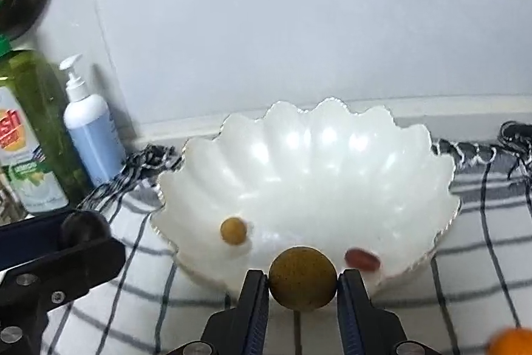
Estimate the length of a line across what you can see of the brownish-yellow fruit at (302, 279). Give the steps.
Actual span ~ 2.2 cm
Edge pixels: (302, 246), (302, 311)
Apparent span = 311 - 246 = 65 px
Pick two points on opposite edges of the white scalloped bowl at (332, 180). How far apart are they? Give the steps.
Actual span ~ 26.6 cm
Edge pixels: (163, 202), (450, 193)
Apparent span = sqrt((450 - 163)**2 + (202 - 193)**2) = 287 px
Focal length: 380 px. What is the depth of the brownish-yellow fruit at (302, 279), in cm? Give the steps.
Distance = focal length * actual span / apparent span = 380 * 2.2 / 65 = 12.9 cm
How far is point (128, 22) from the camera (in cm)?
38.9
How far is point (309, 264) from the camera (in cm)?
12.0
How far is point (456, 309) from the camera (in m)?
0.282
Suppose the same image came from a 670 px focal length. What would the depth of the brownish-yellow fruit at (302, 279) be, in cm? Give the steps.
Distance = focal length * actual span / apparent span = 670 * 2.2 / 65 = 22.7 cm
